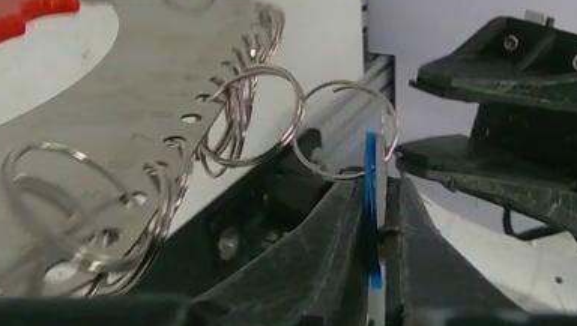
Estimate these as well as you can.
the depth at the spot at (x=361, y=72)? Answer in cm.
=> 82.9cm
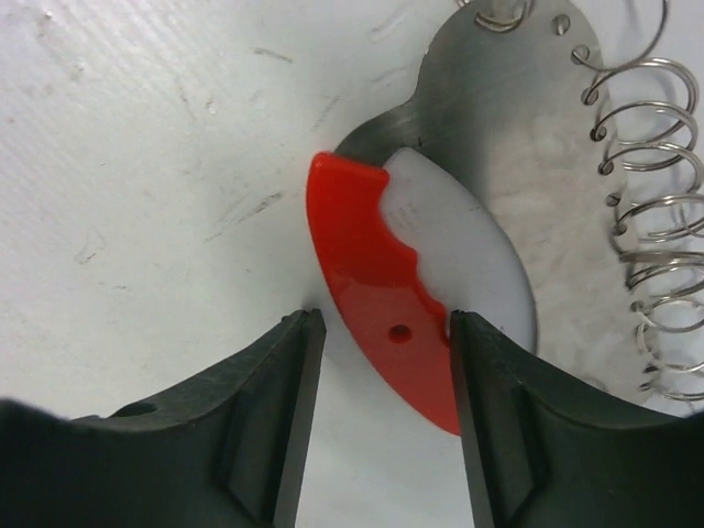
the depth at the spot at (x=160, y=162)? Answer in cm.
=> 12.6cm
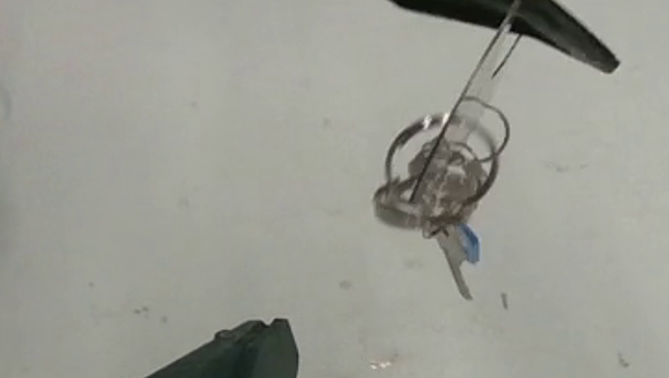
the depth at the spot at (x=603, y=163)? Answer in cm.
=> 61.4cm
